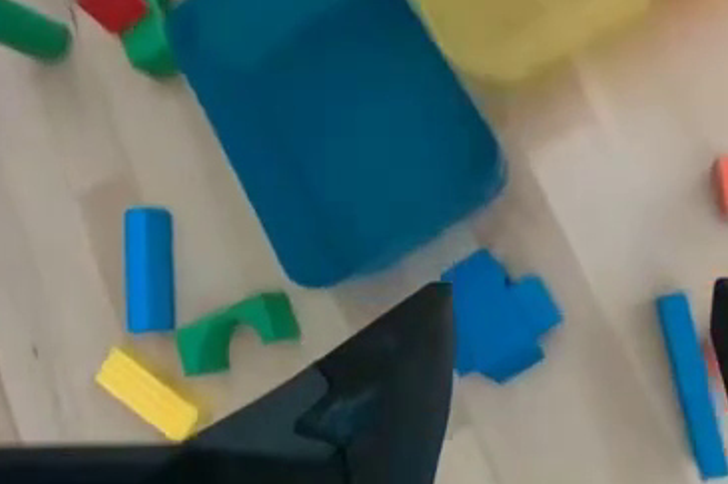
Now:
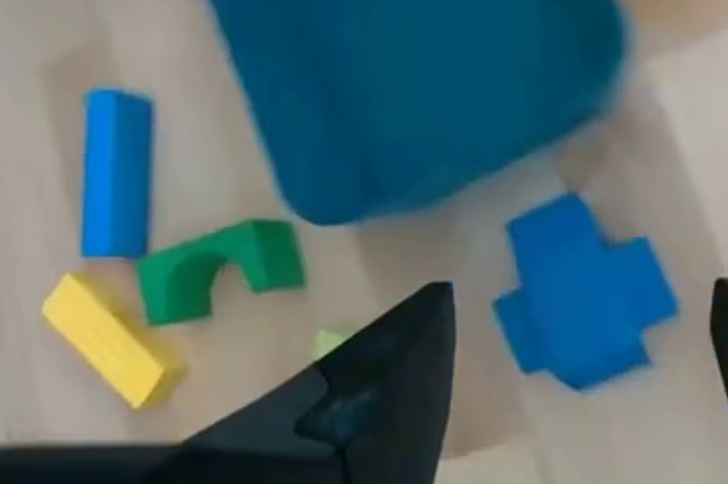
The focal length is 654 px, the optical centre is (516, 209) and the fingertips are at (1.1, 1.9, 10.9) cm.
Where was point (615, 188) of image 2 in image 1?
[512, 243]
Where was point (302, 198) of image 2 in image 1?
[296, 268]
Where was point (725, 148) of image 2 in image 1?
[583, 208]
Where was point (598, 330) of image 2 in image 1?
[509, 339]
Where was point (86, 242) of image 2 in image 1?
[131, 321]
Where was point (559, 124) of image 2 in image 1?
[467, 206]
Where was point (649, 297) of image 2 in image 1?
[541, 313]
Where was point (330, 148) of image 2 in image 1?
[311, 234]
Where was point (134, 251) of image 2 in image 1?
[167, 326]
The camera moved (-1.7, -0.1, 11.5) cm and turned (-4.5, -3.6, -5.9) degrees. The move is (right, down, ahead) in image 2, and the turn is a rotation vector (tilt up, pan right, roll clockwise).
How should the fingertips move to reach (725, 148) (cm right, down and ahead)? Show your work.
In image 1: (583, 208)
Lens distortion: small
With the camera's turn undone = (583, 208) rotated by (4.5, 3.6, 5.9) degrees = (627, 165)
Disparity in x = 627 - 725 = -98 px
Pixels from centre = 627 - 516 = 111 px
Depth = (focal length * move right - pixels from centre * move ahead) / disparity = (654 * (-1.7) - 111 * 11.5) / (-98) = (-1111.8 - 1276.5) / (-98) = -2388.3 / (-98) = 24.4 cm
Right of the camera = (x - centre x) * depth / focal length = (725 - 516) * 24.4 / 654 = 7.8 cm
Down from the camera = (y - centre y) * depth / focal length = (148 - 209) * 24.4 / 654 = -2.3 cm
From the fingertips = (right, down, depth) - fingertips = (7.8, -2.3, 24.4) - (1.1, 1.9, 10.9) = (6.7, -4.2, 13.5) cm
Would closing now pinch that exact spot? no
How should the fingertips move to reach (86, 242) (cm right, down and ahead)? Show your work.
In image 1: (131, 321)
Lens distortion: small
With the camera's turn undone = (131, 321) rotated by (4.5, 3.6, 5.9) degrees = (181, 230)
Disparity in x = 181 - 86 = 95 px
Pixels from centre = 181 - 516 = -335 px
Depth = (focal length * move right - pixels from centre * move ahead) / disparity = (654 * (-1.7) - (-335) * 11.5) / 95 = (-1111.8 - (-3852.5)) / 95 = 2740.7 / 95 = 28.8 cm
Right of the camera: about -19.1 cm
Down from the camera: about 1.4 cm
From the fingertips = (right, down, depth) - fingertips = (-19.1, 1.4, 28.8) - (1.1, 1.9, 10.9) = (-20.2, -0.5, 17.9) cm
Would closing now pinch that exact spot? no
